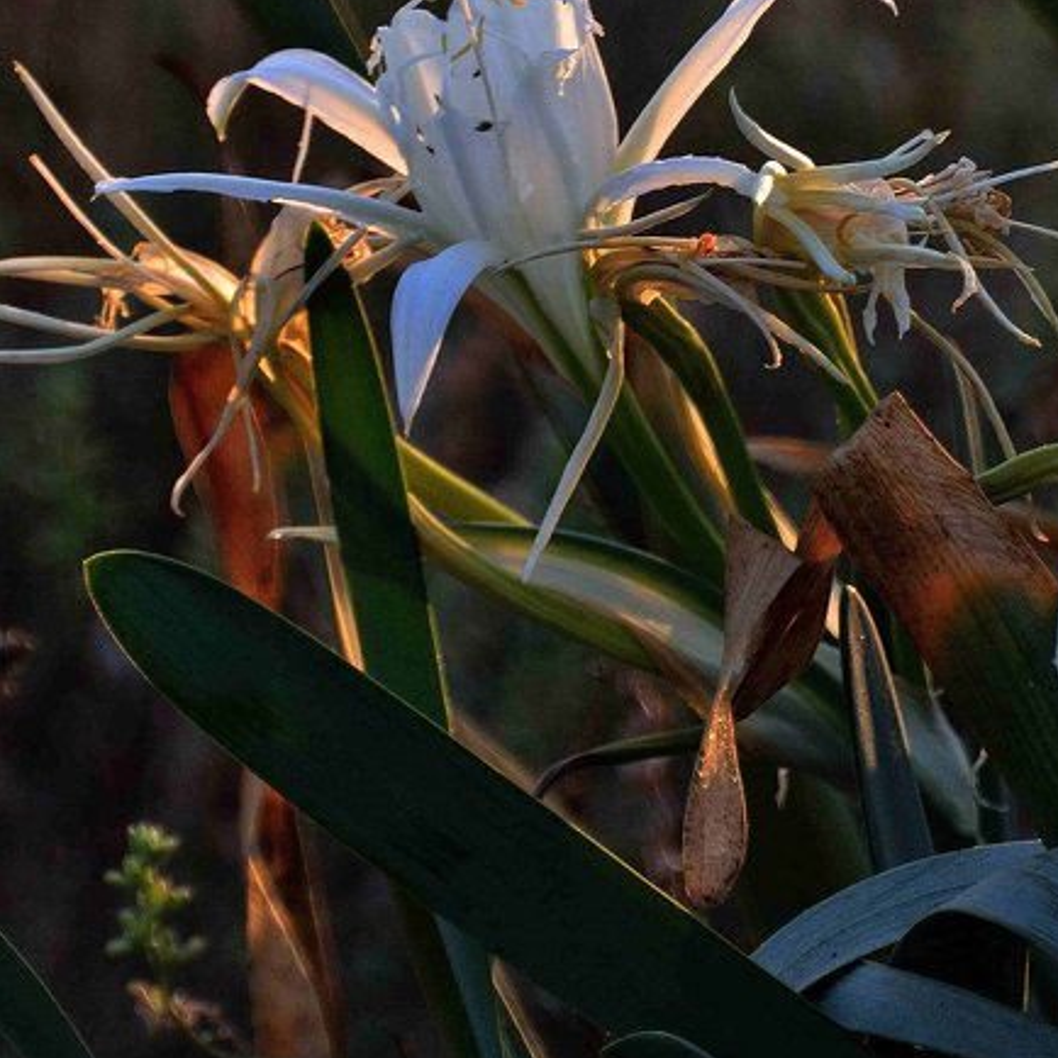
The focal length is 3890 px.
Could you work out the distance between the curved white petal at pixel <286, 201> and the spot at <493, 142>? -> 28 mm.
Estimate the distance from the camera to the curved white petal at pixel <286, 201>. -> 510 mm.
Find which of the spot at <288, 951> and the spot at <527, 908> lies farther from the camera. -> The spot at <288, 951>.
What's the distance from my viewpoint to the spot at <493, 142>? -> 511 mm.
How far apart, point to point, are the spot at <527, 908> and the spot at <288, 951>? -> 133 mm.
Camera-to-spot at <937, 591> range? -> 490 mm.
